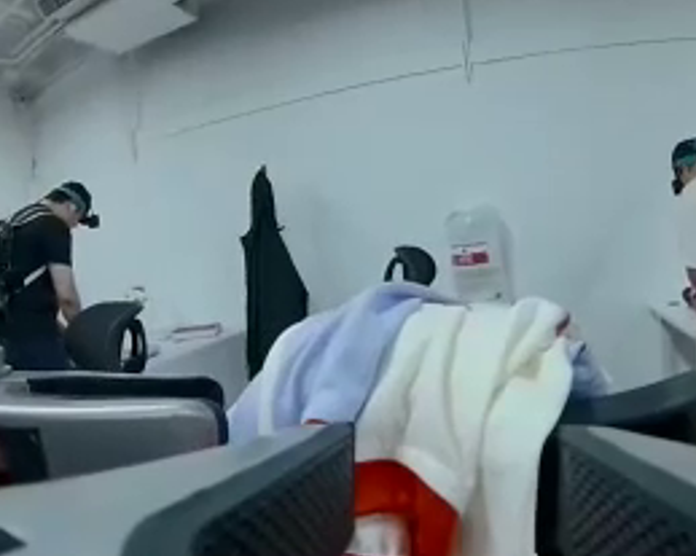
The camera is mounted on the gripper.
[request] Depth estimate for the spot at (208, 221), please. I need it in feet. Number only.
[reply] 8.6
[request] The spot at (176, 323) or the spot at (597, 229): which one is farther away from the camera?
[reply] spot at (176, 323)
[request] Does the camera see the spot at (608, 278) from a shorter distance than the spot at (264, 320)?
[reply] yes
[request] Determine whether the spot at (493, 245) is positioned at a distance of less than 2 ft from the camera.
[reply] no
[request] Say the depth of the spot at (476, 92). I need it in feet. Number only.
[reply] 6.1
